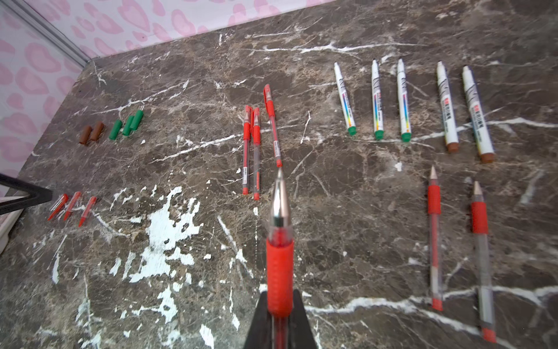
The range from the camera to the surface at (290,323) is 7 cm.
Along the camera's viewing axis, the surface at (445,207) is 21 cm out.
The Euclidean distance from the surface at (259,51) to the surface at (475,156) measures 38 cm.
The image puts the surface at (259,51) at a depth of 39 cm.
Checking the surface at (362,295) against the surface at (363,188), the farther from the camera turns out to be the surface at (363,188).
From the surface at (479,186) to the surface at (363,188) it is 12 cm.
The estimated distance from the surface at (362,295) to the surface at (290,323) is 18 cm.
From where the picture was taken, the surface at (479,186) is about 21 cm away.
